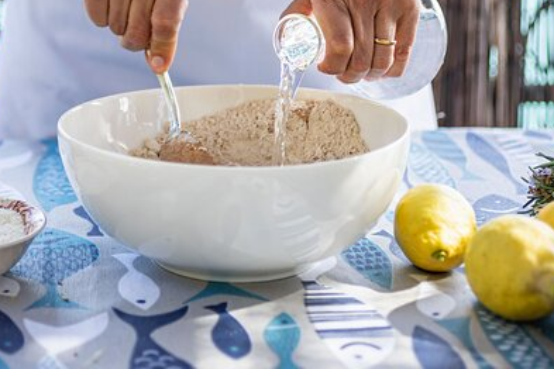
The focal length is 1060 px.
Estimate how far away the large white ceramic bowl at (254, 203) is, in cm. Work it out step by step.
Endpoints: (58, 152), (408, 152)
Actual span ≈ 29.6 cm
Span in the image = 408 - 58 = 350 px
Depth = focal length * actual span / span in the image = 1060 * 29.6 / 350 = 89.6 cm
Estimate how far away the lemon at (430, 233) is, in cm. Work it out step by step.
Endpoints: (436, 183), (436, 273)
Actual span ≈ 8.3 cm
Span in the image = 273 - 183 = 90 px
Depth = focal length * actual span / span in the image = 1060 * 8.3 / 90 = 97.8 cm
